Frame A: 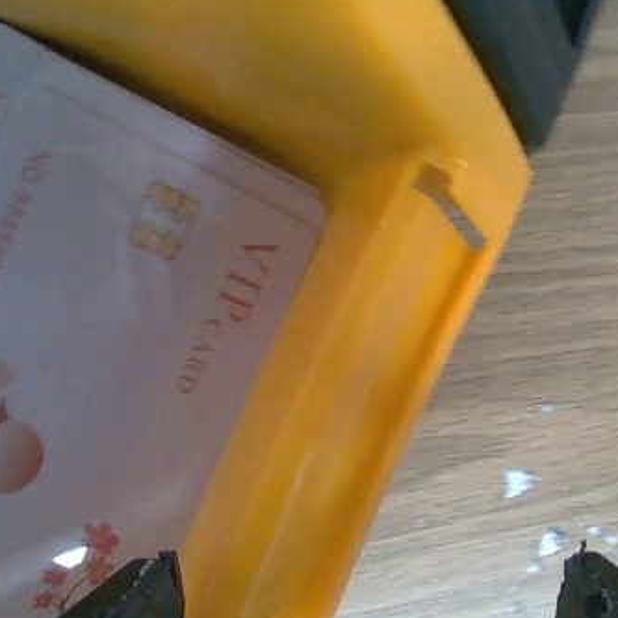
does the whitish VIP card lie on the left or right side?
left
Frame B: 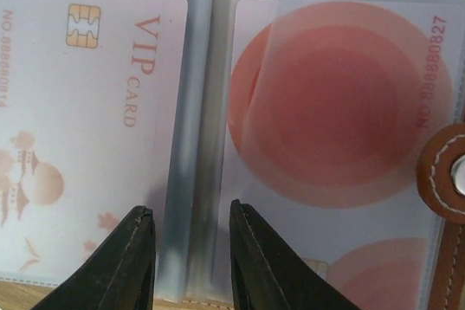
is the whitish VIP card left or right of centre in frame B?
left
